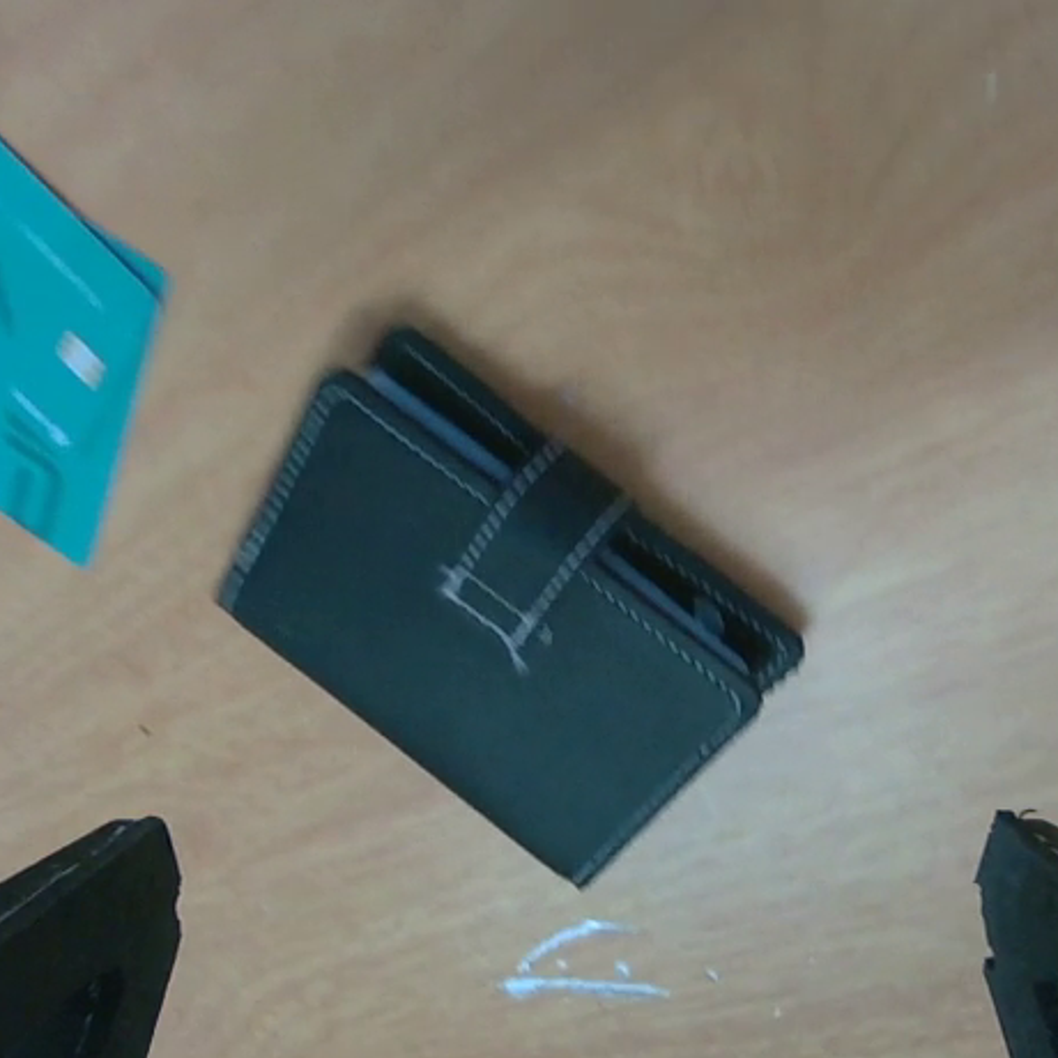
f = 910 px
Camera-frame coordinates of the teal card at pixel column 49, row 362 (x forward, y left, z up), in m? [0.214, 0.125, 0.044]
